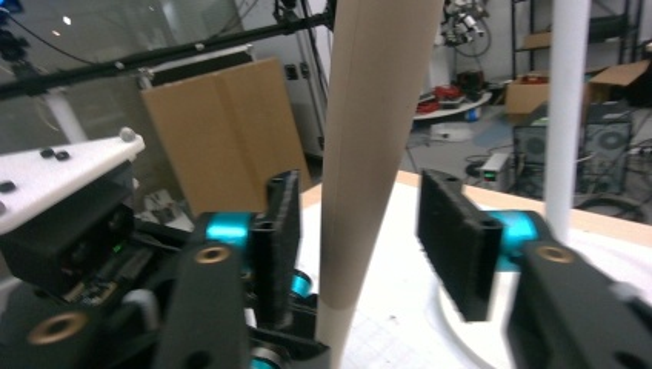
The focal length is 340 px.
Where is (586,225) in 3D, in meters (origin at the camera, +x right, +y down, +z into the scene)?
(0.333, 0.053, 0.423)

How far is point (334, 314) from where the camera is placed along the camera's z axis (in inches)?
5.17

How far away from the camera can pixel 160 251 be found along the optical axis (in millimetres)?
168

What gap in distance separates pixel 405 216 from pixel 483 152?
189.0cm

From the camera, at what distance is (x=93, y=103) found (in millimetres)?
1826

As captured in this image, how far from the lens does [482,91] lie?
293.1 cm

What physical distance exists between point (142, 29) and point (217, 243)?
7.952 ft

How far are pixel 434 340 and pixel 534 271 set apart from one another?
29.6cm

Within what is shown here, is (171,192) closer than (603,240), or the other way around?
(603,240)

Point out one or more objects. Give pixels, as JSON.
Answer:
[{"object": "utensil", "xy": [369, 154]}]

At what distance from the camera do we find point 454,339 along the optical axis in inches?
12.32

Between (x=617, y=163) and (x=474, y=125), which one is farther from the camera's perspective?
(x=474, y=125)

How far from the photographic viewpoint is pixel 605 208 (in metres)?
1.423

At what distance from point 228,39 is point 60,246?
1158 mm

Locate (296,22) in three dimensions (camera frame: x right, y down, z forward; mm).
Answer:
(-112, -605, 1246)

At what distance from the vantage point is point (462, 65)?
10.478 ft

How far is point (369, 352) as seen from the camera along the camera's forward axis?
12.68 inches
